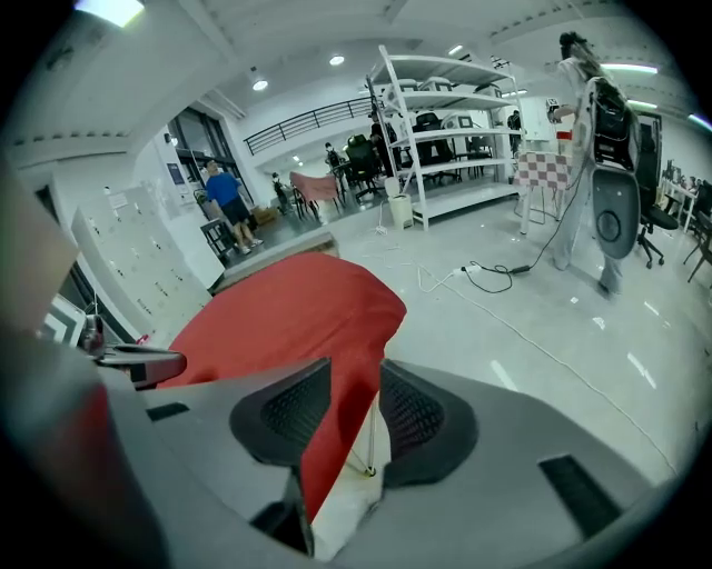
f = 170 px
Q: depth from camera for the surface at <340, 201>
In centimetres, please.
A: roughly 313 centimeters
Q: depth from camera for the surface at <395, 188>
In centimetres, please.
A: roughly 184 centimeters
Q: depth from camera for the surface at <412, 251>
In centimetres, please.
A: roughly 148 centimeters
Q: depth from camera for the surface at <250, 189>
In centimetres, please.
A: roughly 494 centimeters
Q: depth from camera for the surface at <320, 243>
In centimetres, please.
A: roughly 187 centimeters
Q: depth from camera for the surface at <433, 155>
In centimetres, please.
A: roughly 204 centimeters
Q: Work out how far the surface at <422, 201> is from the camera's viewpoint. In centimetres, please.
A: roughly 158 centimeters
